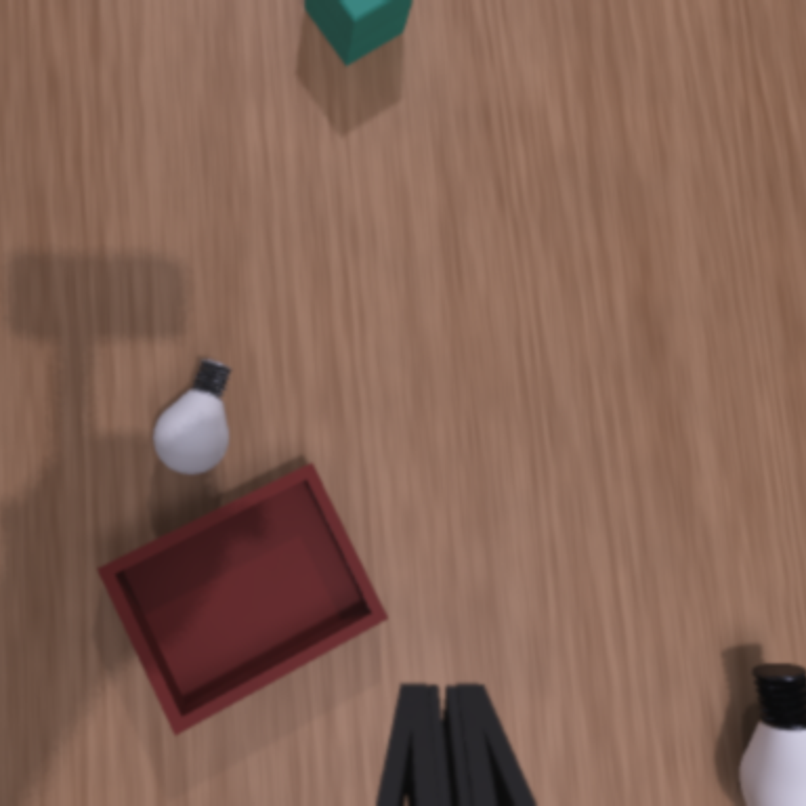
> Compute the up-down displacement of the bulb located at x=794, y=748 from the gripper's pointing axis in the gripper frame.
Offset is 23.5 cm down.
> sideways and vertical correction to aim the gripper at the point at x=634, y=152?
14.8 cm to the right and 0.7 cm up in the gripper frame.
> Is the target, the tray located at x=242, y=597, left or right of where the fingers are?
The answer is left.
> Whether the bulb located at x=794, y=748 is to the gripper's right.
yes
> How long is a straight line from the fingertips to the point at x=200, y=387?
27.2 cm, roughly.
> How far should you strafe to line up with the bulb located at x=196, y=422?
About 9.0 cm to the left.
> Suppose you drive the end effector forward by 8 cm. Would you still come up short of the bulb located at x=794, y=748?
yes
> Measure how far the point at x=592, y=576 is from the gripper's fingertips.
31.9 cm, roughly.
